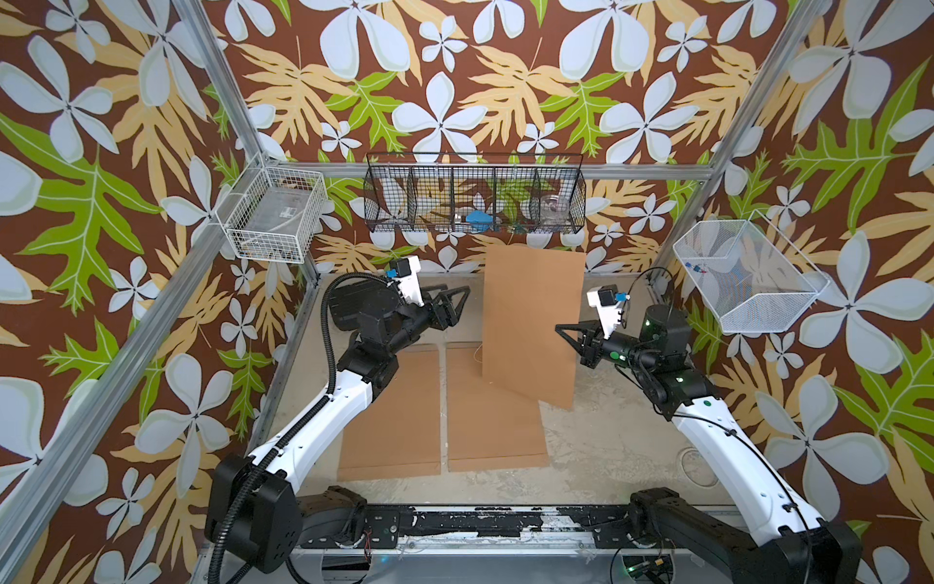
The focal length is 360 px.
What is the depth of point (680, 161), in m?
0.958
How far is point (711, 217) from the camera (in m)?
0.987
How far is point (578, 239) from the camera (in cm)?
116.4
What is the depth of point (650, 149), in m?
0.924
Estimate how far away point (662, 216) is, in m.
1.091
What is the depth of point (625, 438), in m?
0.886
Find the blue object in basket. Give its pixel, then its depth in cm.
(480, 221), 95.4 cm
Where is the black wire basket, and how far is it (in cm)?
(484, 193), 101.1 cm
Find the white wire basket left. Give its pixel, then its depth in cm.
(287, 201), 92.3 cm
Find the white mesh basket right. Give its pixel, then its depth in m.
(743, 268), 0.866 m
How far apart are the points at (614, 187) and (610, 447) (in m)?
0.705
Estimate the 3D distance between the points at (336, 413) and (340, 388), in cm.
4.4
